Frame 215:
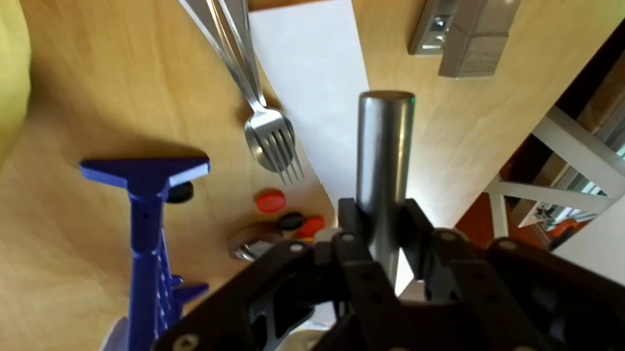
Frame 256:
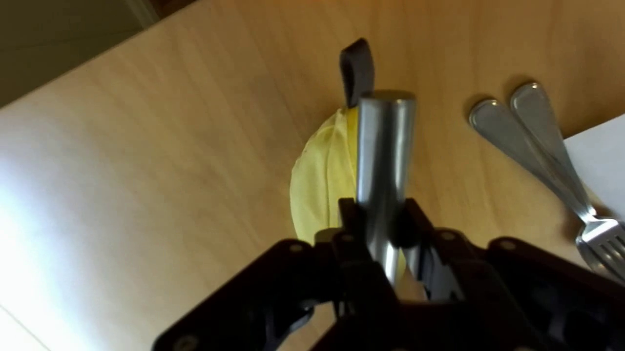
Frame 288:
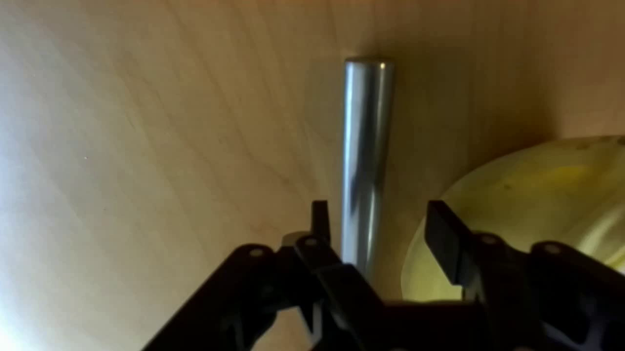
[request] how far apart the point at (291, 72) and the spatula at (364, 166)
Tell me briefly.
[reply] Close to 0.055m.
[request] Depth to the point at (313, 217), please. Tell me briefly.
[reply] 0.143m or so.
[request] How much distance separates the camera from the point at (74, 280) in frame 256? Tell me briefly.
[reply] Somewhere near 0.387m.
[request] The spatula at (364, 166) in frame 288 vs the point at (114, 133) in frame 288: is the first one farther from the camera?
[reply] No
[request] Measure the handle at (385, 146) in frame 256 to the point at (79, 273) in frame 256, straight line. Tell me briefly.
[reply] That's roughly 0.384m.
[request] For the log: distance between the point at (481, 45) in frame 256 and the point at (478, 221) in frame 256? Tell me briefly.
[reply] It's about 0.144m.
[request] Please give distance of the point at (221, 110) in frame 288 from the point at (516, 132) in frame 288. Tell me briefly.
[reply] It's about 0.143m.
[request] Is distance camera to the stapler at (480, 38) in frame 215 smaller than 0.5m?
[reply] Yes
